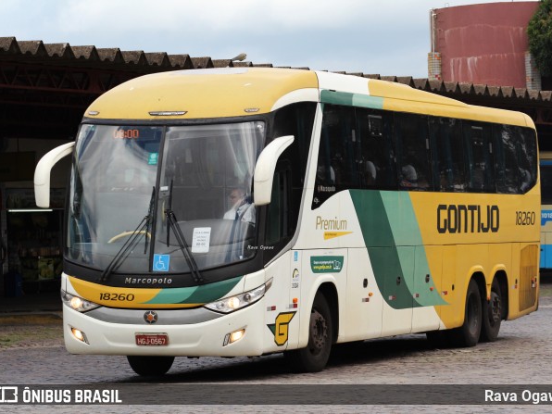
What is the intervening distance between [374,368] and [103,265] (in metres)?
4.02

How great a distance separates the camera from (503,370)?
53.9 ft

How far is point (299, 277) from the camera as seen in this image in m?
15.8

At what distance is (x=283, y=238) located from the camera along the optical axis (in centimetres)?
1551

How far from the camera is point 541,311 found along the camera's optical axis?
30461 mm

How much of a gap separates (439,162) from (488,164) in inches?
80.3

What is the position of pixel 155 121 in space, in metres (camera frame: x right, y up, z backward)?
(-1.33, 0.93, -15.48)

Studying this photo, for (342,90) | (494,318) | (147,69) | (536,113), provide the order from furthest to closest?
(536,113) > (147,69) > (494,318) > (342,90)

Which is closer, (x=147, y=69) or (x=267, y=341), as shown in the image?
(x=267, y=341)

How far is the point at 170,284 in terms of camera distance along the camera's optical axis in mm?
14720

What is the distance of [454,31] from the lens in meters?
71.3

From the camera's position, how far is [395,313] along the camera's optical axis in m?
18.4

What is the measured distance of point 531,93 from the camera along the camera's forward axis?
4037 cm

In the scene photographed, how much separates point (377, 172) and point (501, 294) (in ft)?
17.3

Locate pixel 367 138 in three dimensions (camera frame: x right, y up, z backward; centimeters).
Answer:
(115, 87, -1786)

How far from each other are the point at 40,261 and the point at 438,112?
20620mm

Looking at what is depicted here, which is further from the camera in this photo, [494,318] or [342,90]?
[494,318]

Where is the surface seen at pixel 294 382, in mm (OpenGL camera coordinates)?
(190, -1853, -14859)

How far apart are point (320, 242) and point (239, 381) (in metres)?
2.06

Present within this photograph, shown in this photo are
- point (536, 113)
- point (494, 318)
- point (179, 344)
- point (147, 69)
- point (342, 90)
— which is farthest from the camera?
point (536, 113)

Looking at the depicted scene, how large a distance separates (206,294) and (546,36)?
5578cm

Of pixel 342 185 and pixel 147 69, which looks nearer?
pixel 342 185

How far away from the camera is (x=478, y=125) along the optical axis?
21.7 metres
